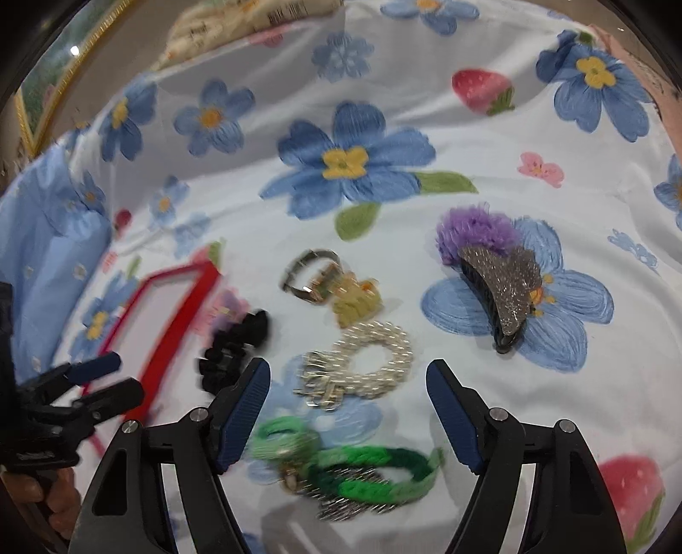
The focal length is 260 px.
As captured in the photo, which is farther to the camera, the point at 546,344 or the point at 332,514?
the point at 546,344

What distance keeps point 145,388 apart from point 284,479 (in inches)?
7.06

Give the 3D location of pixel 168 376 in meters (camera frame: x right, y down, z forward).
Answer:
(-0.196, 0.093, 0.231)

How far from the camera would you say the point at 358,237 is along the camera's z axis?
10.92 inches

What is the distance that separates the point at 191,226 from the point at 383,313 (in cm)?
42.3

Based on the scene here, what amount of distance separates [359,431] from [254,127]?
1.637 feet

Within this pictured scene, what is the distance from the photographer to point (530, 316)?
0.166 metres

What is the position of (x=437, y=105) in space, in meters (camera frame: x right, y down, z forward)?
(0.153, -0.315, 0.341)

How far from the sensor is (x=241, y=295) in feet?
0.916

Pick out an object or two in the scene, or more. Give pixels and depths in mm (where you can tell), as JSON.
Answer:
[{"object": "purple pom", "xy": [475, 231], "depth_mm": 209}, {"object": "green braided bracelet", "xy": [367, 475]}, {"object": "pearl bracelet", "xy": [375, 358]}, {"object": "blue pillow", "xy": [47, 239]}]

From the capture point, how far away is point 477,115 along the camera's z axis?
325mm

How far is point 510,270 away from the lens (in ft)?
0.552

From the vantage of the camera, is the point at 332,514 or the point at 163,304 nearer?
the point at 332,514

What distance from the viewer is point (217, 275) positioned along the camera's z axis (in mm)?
314

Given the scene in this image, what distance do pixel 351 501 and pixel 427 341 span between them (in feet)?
0.400

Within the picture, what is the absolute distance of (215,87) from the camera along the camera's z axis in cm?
34.2

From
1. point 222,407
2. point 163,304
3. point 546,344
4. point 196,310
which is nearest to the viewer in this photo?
point 222,407

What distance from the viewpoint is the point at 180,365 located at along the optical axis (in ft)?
0.778
